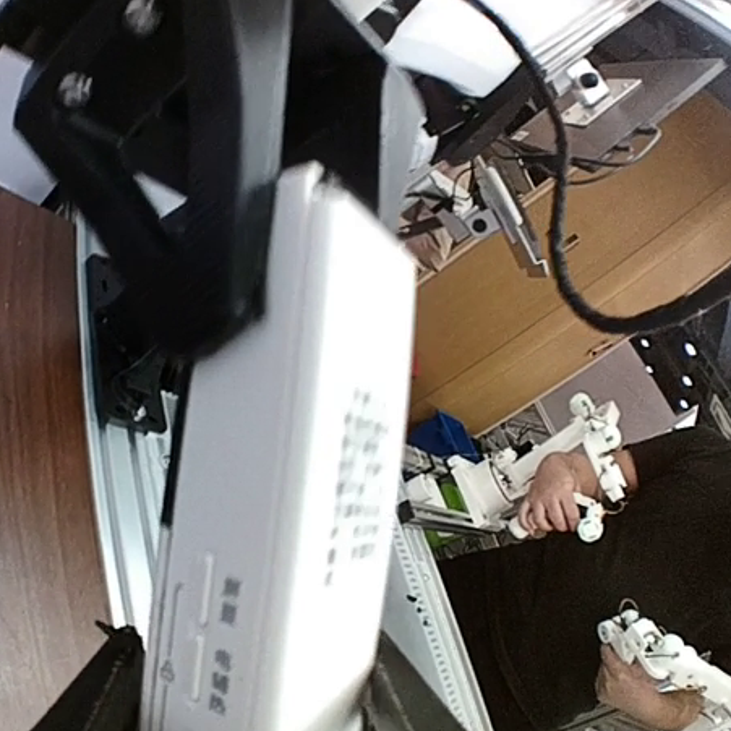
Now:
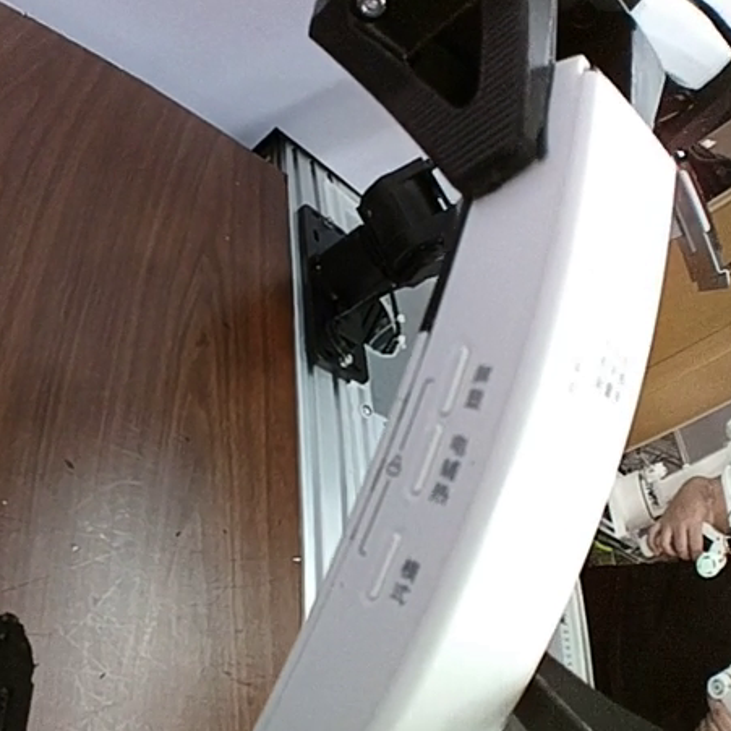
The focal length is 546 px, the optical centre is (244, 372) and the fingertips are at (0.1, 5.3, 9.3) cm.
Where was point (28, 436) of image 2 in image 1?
out of view
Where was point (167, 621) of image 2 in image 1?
out of view
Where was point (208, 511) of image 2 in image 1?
[3, 594]
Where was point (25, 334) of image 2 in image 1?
out of view
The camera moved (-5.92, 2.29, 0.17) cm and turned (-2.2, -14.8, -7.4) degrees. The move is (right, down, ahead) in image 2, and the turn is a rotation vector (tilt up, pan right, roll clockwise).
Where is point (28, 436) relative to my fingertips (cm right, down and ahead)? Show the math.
Match in image 1: out of view, so can't triangulate
Depth by eye ~ 26.3 cm
Right of the camera ~ -11.1 cm
Down from the camera ~ 3.3 cm
From the fingertips = (right, down, depth) - fingertips = (-11.1, 3.3, 26.3) - (0.1, 5.3, 9.3) = (-11.2, -2.0, 17.0) cm
If I closed now, would that point be between the fingertips? no
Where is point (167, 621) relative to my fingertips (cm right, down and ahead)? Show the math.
Match in image 1: out of view, so can't triangulate
Depth by eye ~ 26.6 cm
Right of the camera ~ -4.1 cm
Down from the camera ~ 13.2 cm
From the fingertips = (right, down, depth) - fingertips = (-4.1, 13.2, 26.6) - (0.1, 5.3, 9.3) = (-4.2, 7.9, 17.3) cm
If I closed now, would that point be between the fingertips? no
